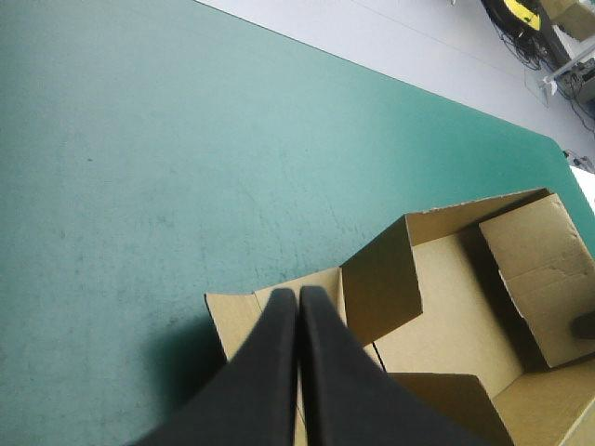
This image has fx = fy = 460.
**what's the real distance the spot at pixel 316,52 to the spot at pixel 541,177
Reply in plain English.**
Estimated: 49.8 centimetres.

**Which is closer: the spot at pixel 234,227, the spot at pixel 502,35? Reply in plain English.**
The spot at pixel 234,227 is closer.

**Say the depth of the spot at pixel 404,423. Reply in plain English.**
Maybe 6.2 centimetres.

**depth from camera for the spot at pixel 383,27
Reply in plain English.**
It's 250.2 centimetres away.

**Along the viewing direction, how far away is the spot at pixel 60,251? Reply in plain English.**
It's 31.8 centimetres away.

